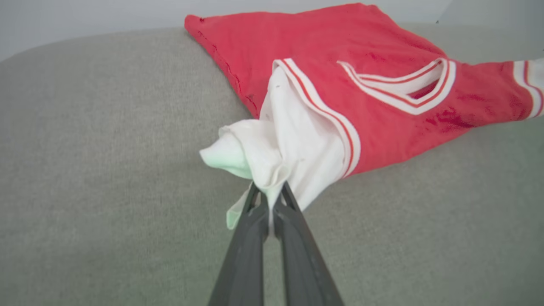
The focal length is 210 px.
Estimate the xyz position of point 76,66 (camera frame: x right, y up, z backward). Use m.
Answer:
(-0.240, 0.100, -0.250)

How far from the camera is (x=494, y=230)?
0.20 metres

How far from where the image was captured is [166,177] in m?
0.18

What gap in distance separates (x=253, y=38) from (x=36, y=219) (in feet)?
0.94

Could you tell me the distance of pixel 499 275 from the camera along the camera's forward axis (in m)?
0.18

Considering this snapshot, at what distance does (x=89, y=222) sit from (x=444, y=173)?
33.2 centimetres

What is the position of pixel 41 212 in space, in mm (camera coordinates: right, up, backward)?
(-183, -53, -159)

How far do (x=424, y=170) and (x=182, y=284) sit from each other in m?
0.24

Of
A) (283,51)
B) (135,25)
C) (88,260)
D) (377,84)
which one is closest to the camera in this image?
(88,260)

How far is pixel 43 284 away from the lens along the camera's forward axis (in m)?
0.14

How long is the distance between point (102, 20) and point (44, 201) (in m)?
0.35

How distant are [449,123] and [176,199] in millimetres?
287

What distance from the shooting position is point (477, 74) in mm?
234

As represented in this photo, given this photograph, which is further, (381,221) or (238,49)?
(238,49)

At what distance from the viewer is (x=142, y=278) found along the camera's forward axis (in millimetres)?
144

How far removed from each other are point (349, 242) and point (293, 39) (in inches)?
10.37

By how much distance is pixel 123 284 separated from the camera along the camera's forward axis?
14.1 centimetres

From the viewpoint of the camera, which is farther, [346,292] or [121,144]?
[121,144]

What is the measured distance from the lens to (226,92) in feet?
0.80

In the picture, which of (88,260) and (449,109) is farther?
(449,109)

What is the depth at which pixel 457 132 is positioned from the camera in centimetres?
22.9

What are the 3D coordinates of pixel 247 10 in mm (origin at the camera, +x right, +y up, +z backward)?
(-45, 280, -426)

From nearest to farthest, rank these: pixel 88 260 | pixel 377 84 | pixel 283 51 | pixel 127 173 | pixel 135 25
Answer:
pixel 88 260 → pixel 127 173 → pixel 377 84 → pixel 283 51 → pixel 135 25
